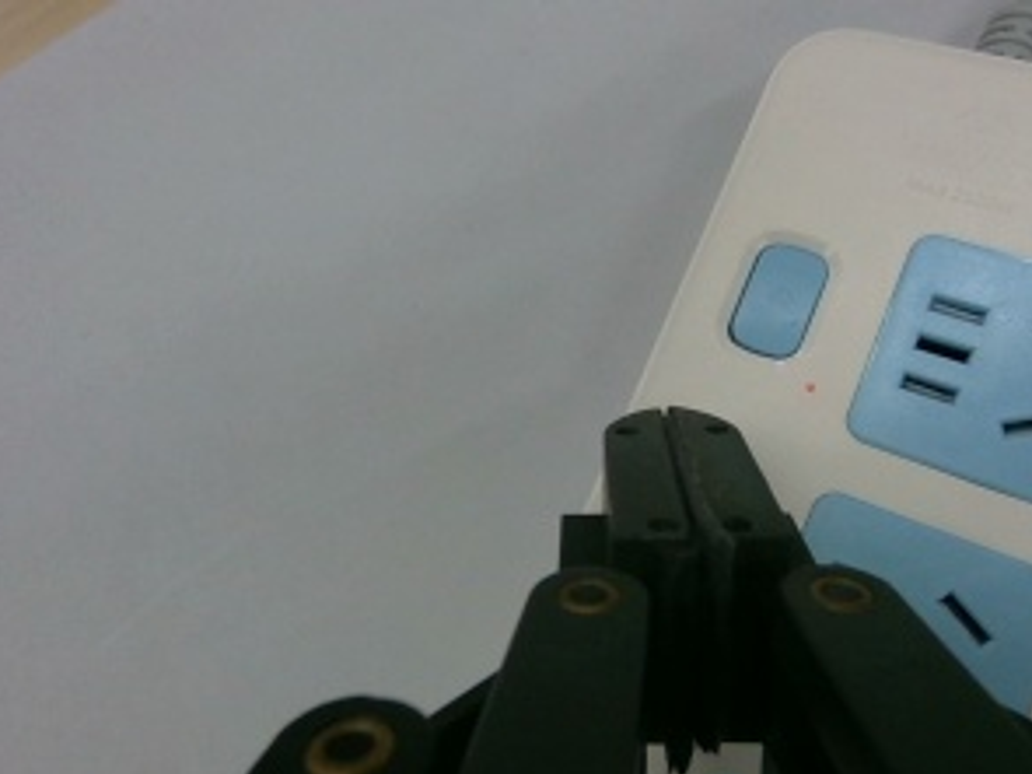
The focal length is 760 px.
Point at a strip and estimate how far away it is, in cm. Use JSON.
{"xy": [984, 194], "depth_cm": 11.4}
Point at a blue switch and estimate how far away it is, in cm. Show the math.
Location: (778, 295)
Endpoints: (757, 350), (799, 246)
Size in pixels = sqrt((799 - 757)**2 + (350 - 246)**2) = 112 px
Real size ~ 1.8 cm
Distance = focal length * real size / size in pixels = 760 * 1.8 / 112 = 12.2 cm
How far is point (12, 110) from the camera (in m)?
0.211
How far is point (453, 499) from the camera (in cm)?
15.4
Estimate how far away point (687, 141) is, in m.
0.163
